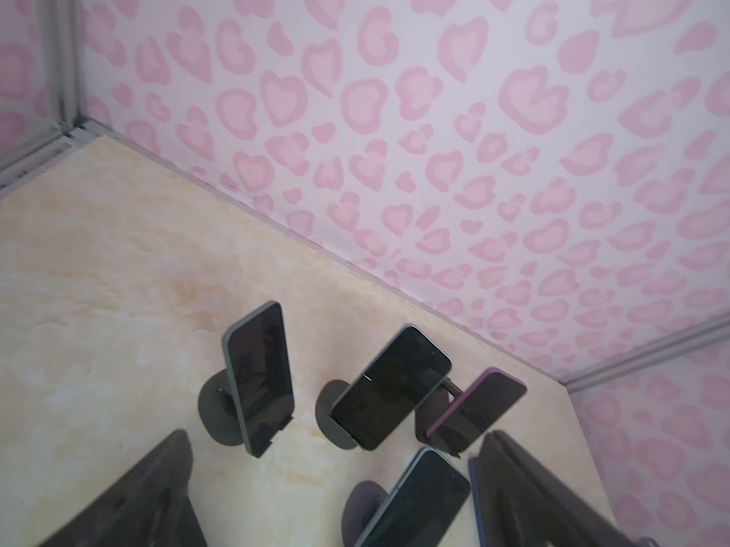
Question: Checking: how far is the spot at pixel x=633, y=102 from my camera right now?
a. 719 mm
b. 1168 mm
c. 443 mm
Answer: c

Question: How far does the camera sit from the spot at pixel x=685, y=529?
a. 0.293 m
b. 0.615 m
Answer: b

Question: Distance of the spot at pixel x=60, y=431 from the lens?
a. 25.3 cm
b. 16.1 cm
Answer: a

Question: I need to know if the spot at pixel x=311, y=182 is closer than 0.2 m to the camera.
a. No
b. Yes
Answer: a

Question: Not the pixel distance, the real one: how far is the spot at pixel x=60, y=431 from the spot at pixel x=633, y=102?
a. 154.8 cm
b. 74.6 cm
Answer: b

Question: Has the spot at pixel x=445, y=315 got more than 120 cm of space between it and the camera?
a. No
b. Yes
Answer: a

